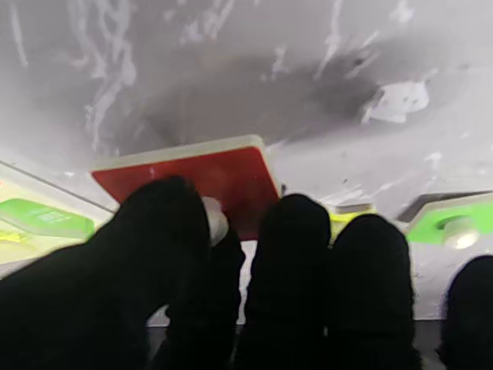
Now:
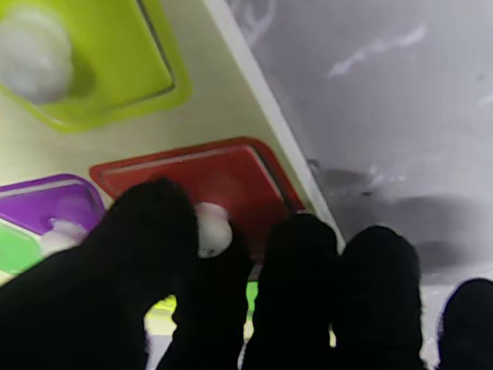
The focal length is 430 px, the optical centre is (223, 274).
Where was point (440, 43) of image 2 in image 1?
out of view
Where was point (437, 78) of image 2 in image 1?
out of view
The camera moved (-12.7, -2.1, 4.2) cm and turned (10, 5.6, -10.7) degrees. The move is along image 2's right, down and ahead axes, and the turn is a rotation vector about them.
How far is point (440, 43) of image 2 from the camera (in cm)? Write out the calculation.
Same point in image 1: out of view, so can't triangulate
Estimated depth: about 6.6 cm
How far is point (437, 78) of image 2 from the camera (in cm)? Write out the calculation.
Same point in image 1: out of view, so can't triangulate
Estimated depth: about 7.1 cm
